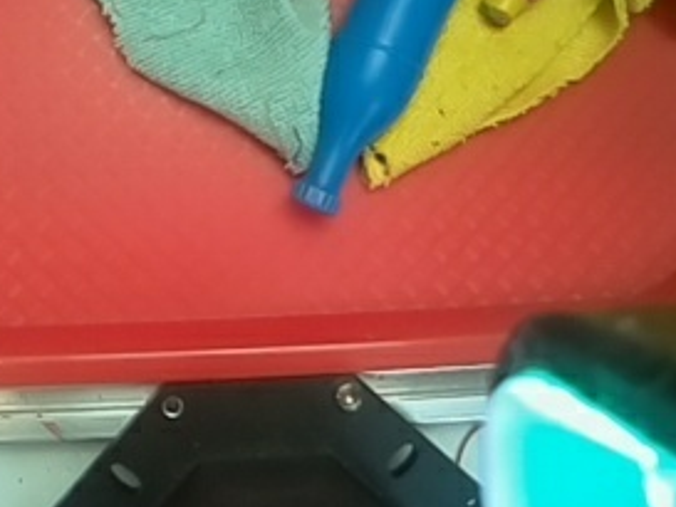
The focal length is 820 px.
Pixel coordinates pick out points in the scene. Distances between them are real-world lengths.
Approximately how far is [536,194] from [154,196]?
137 mm

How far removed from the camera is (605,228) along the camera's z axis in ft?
1.028

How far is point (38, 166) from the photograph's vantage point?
0.274 meters

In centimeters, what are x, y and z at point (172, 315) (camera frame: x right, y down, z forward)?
(-5.7, 2.2, 28.5)

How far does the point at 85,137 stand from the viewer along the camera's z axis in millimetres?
277

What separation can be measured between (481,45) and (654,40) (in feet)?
0.231

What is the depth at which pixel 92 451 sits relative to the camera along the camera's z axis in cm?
28.4

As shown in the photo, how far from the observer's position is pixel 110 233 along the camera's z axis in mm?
280

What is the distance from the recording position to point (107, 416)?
0.284 metres

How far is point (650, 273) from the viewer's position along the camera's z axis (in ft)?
1.040

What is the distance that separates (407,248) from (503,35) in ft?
0.271

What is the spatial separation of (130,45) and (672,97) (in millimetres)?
200

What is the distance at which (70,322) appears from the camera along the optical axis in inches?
10.98

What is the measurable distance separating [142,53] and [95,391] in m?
0.119

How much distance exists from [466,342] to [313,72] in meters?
0.105

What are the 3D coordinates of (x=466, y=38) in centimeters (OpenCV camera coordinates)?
(4.6, -7.5, 29.1)

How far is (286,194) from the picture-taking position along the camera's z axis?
0.954 ft

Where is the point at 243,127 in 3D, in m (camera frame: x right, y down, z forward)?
(-0.032, -0.043, 0.283)
